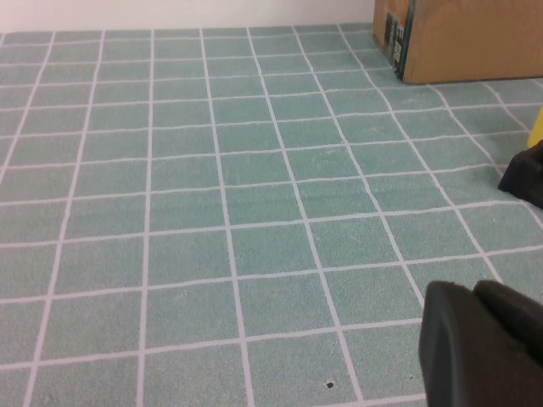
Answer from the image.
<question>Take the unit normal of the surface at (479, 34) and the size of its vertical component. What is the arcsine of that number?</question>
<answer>1 deg</answer>
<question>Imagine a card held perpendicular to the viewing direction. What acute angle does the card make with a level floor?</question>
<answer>49 deg</answer>
